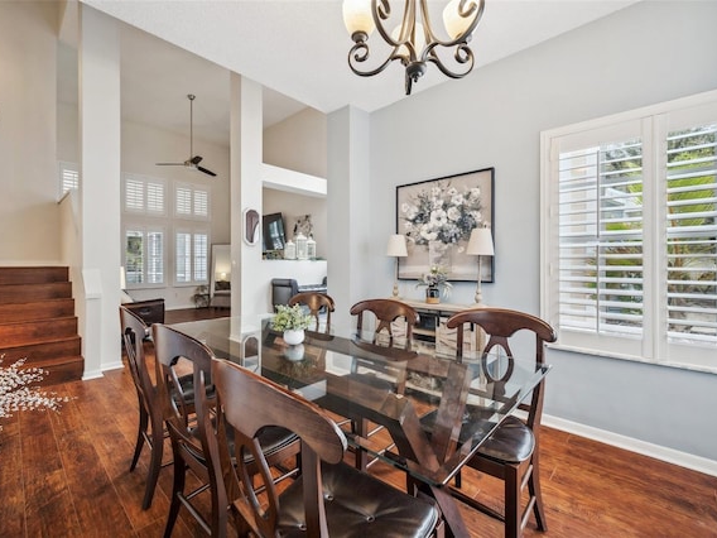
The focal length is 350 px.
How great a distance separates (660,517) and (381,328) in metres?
1.74

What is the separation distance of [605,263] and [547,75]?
152 cm

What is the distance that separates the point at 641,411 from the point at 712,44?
7.52 feet

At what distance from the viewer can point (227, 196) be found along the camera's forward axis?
32.1ft

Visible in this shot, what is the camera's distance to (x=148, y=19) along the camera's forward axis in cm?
254

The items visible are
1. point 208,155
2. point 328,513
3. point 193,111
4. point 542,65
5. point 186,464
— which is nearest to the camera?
point 328,513

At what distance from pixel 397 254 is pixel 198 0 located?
248 cm

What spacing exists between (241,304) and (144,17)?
3723 mm

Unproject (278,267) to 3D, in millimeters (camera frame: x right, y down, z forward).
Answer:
(-1438, -34, 6161)

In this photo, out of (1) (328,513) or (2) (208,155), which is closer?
(1) (328,513)

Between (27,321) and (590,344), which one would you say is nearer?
(590,344)

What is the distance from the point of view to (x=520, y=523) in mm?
1379

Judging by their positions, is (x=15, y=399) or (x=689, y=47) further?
(x=689, y=47)

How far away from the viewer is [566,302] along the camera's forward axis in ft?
8.73

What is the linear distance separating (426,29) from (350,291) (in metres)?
2.54

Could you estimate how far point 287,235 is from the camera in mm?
8591

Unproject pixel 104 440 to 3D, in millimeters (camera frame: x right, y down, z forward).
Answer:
(-1790, 1201, 2392)

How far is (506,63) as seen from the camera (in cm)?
298

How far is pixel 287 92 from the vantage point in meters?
3.64

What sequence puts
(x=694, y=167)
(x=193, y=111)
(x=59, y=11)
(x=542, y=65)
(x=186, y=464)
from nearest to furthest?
(x=186, y=464) → (x=694, y=167) → (x=542, y=65) → (x=59, y=11) → (x=193, y=111)

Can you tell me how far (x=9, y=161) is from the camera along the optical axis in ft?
15.4

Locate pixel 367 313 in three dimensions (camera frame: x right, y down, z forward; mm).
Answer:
(96, 497, 3883)

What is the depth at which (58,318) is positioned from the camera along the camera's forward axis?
384 cm
